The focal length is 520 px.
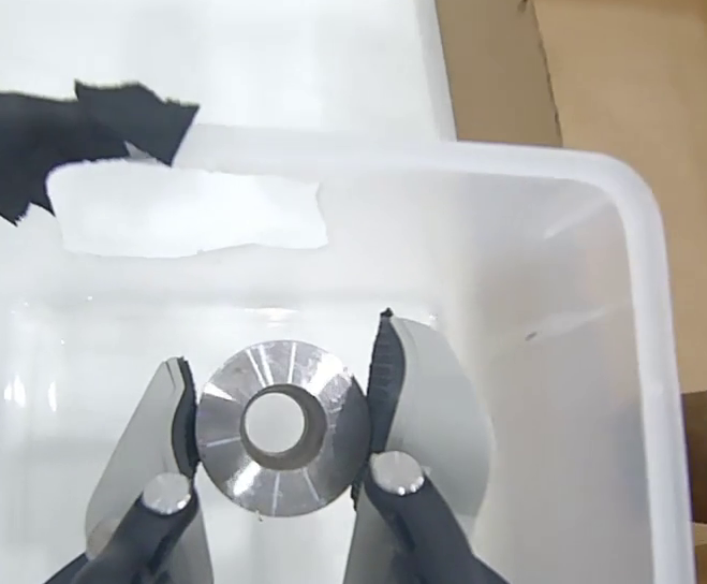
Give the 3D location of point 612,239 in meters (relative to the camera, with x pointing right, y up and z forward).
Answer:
(0.064, 0.013, 0.136)

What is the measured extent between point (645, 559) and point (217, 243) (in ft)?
0.464

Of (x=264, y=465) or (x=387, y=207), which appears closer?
(x=264, y=465)

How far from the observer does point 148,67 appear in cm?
22.3

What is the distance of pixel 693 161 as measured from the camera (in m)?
0.274

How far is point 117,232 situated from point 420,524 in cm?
11.6

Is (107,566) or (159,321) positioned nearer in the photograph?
(107,566)

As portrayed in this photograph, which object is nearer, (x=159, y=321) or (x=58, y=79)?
(x=159, y=321)

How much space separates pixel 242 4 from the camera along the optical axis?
24.2cm

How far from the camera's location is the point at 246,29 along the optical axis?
0.239 m

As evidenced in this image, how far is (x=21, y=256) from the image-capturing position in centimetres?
15.7

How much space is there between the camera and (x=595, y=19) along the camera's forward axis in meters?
0.282

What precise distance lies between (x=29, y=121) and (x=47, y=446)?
4.79 inches

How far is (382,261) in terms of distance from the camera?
180 millimetres

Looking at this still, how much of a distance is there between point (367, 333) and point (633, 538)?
4.61 inches

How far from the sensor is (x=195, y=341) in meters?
0.194

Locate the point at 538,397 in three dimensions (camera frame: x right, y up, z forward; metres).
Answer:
(0.057, -0.033, 0.162)
